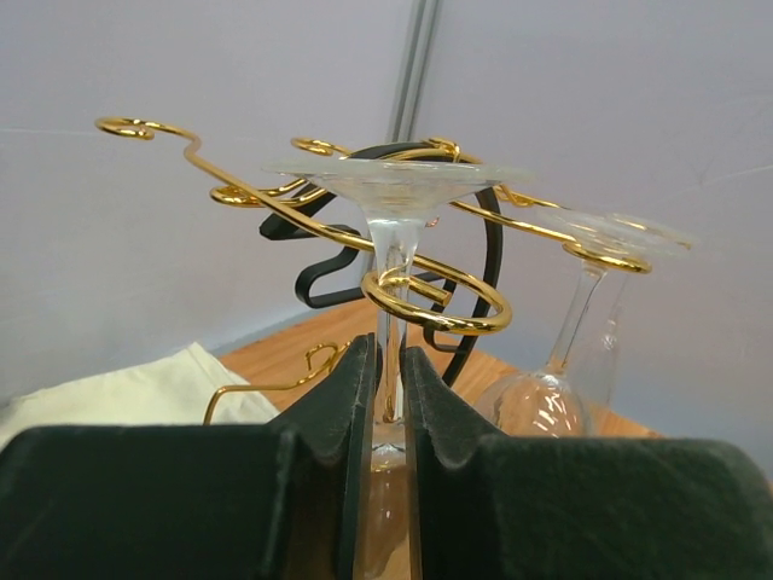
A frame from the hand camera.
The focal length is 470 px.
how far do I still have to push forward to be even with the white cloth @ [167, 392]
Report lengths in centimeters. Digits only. 12.1
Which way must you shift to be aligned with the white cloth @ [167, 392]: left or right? left
